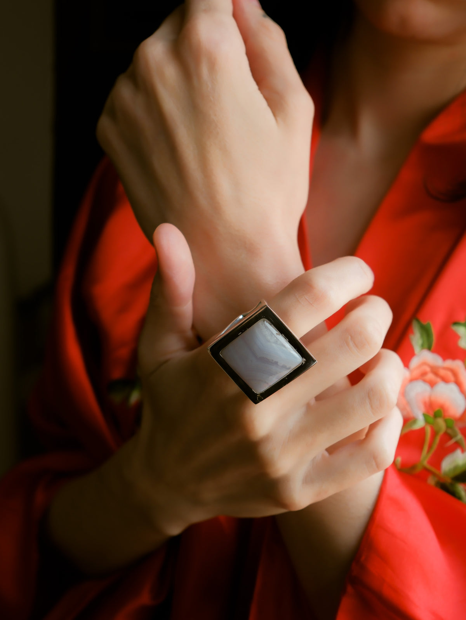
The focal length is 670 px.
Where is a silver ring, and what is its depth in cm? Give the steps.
Position in the image: (260, 353)
Opposite edges: (219, 333), (301, 373)
Size in the image = √((301 - 219)² + (373 - 333)²) = 91 px
Actual size ≈ 3.0 cm
Distance from the camera = focal length · actual size / size in the image = 670 · 3.0 / 91 = 22.1 cm
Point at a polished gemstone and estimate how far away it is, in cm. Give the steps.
Position in the image: (261, 356)
Opposite edges: (221, 350), (302, 362)
Size in the image = √((302 - 221)² + (362 - 350)²) = 82 px
Actual size ≈ 2.7 cm
Distance from the camera = focal length · actual size / size in the image = 670 · 2.7 / 82 = 22.1 cm
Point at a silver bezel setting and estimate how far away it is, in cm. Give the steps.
Position in the image: (243, 327)
Opposite edges: (223, 331), (305, 371)
Size in the image = √((305 - 223)² + (371 - 331)²) = 91 px
Actual size ≈ 3.0 cm
Distance from the camera = focal length · actual size / size in the image = 670 · 3.0 / 91 = 22.1 cm
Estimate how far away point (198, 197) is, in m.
0.258
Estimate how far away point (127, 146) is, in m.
0.281
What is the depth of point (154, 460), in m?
0.277
